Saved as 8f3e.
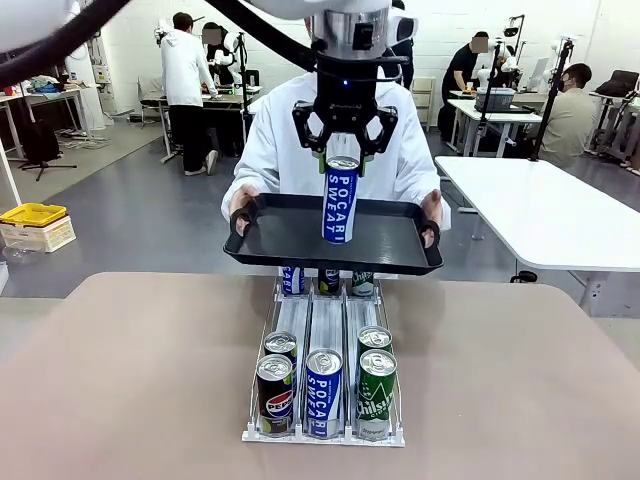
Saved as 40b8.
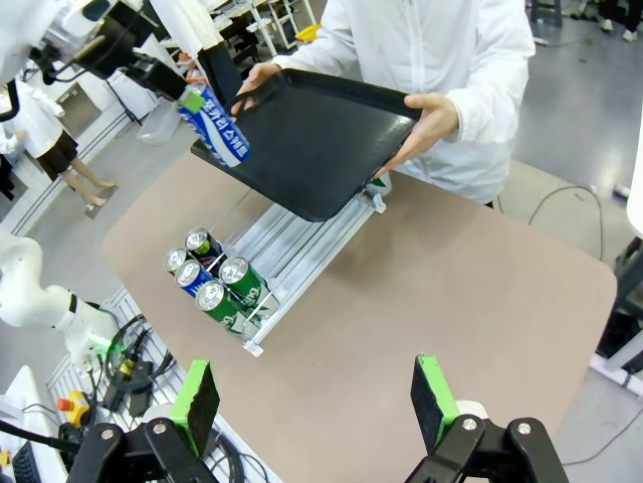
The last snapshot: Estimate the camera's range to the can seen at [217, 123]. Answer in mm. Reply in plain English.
The can seen at [217, 123] lies at roughly 467 mm from the camera.
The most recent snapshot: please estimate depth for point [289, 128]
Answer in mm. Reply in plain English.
The range from the camera to point [289, 128] is 649 mm.
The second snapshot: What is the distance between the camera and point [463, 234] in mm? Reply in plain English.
From where the picture was taken, point [463, 234] is about 623 mm away.
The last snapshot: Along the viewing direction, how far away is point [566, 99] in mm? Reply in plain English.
Along the camera's viewing axis, point [566, 99] is 1924 mm out.
